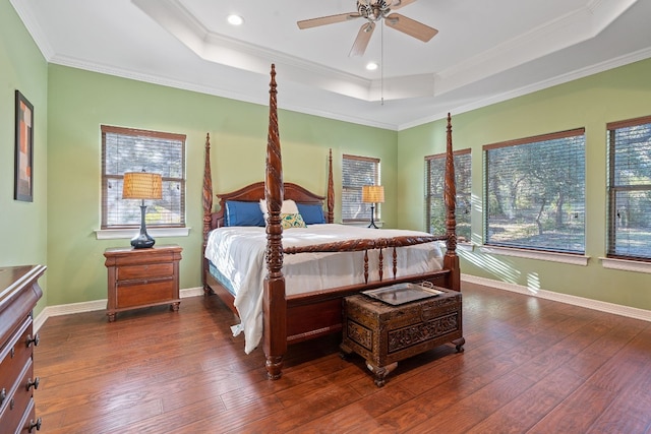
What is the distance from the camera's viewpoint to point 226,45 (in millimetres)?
3453

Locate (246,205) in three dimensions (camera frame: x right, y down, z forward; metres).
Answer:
(-1.05, -0.15, 4.17)

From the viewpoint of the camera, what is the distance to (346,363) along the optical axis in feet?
7.57

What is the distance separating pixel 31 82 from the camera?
286 centimetres

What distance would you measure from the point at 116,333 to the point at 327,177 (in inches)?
137

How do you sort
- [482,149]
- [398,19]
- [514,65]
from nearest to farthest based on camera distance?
[398,19] < [514,65] < [482,149]

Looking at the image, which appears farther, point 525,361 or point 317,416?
point 525,361

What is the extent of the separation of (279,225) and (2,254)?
2.10 m

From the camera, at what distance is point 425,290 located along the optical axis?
2436mm

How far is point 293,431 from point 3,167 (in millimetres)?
2775

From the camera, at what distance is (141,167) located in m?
3.80

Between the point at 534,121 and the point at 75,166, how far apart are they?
551 centimetres

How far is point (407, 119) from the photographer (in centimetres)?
559

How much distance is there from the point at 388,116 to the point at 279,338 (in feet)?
14.5

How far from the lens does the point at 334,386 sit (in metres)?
2.00

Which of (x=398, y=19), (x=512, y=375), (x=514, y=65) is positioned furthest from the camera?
(x=514, y=65)

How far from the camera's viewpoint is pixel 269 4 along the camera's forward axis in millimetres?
2818

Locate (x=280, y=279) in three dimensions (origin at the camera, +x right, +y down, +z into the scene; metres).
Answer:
(-0.30, 0.41, 2.08)

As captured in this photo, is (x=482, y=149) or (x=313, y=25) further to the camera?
(x=482, y=149)

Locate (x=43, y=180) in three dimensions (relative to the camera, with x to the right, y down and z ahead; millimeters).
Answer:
(-2886, -374, 3205)

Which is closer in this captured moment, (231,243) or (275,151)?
(275,151)

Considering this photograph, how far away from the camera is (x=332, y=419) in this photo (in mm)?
1696

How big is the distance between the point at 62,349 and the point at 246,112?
3.35 meters
